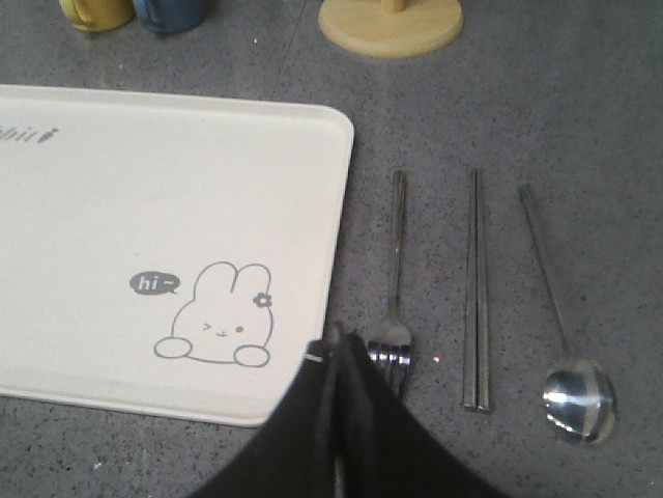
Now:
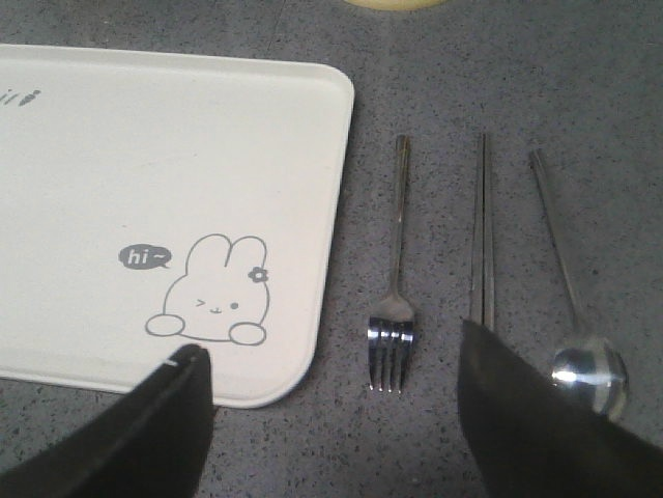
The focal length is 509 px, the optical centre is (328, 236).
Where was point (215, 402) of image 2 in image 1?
[221, 421]
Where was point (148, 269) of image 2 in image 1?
[157, 294]
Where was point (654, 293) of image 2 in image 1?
[639, 318]
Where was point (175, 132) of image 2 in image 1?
[185, 167]
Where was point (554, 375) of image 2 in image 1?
[546, 396]
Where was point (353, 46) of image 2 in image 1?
[353, 89]
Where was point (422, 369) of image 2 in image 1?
[419, 390]
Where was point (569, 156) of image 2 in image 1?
[556, 190]
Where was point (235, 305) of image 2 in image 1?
[240, 329]
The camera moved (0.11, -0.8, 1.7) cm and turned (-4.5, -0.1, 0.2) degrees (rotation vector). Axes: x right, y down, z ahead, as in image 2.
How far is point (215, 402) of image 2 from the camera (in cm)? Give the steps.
Match in image 1: (221, 421)
Lens distortion: small
Without the rotation = (221, 421) rotated by (4.5, 0.1, -0.2) degrees = (225, 377)
Disparity in y = 377 - 402 = -25 px
Pixels from centre = 377 - 236 = 141 px
Depth = (focal length * move down - pixels from centre * move ahead) / disparity = (509 * (-0.8) - 141 * 1.7) / (-25) = (-407.2 - 239.7) / (-25) = -646.9 / (-25) = 25.9 cm
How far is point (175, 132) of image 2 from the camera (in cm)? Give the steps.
Match in image 1: (185, 167)
Lens distortion: small
Without the rotation = (185, 167) rotated by (4.5, 0.1, -0.2) degrees = (184, 126)
Disparity in x = 184 - 175 = 9 px, too small to triangulate
Depth by eye ≈ 37.2 cm
